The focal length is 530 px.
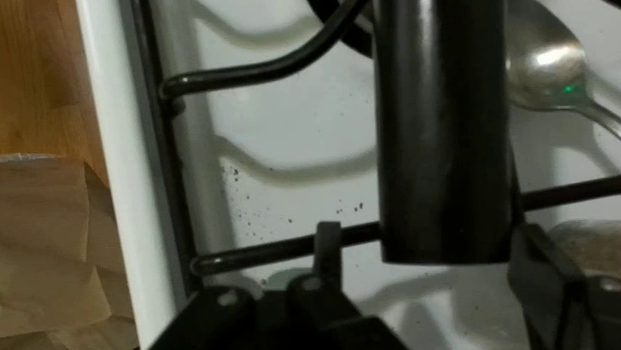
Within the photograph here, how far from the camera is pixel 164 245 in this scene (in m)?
0.195

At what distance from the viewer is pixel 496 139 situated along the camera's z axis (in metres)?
0.146

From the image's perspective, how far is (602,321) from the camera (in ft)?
0.325

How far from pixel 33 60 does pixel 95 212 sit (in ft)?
2.667

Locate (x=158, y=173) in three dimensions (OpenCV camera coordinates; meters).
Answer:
(-0.056, 0.000, 0.198)

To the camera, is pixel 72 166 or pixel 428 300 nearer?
pixel 428 300

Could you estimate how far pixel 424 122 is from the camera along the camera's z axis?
0.143 metres

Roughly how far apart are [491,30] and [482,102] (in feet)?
0.066

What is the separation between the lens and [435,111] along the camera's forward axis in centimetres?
14.2

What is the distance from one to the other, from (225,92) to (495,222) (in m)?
0.126

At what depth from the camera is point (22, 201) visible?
43.9 cm

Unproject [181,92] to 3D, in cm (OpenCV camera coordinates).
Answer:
(-4.1, -2.6, 17.3)

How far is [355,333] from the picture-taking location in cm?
9.6

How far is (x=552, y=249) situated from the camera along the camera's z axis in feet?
0.460

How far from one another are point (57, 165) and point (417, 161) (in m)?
0.518

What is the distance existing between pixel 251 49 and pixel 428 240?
0.122 metres

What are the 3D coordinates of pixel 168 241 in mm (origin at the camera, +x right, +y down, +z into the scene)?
(-52, 24, 196)

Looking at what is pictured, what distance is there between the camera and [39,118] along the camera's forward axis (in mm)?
1115

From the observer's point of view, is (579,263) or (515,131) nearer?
(579,263)

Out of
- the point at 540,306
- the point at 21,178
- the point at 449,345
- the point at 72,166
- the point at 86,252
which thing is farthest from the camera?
the point at 72,166

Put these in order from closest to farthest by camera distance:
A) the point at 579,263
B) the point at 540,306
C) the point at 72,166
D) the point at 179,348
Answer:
the point at 179,348 < the point at 540,306 < the point at 579,263 < the point at 72,166

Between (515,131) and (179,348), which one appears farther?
(515,131)

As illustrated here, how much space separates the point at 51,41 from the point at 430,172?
116.3cm
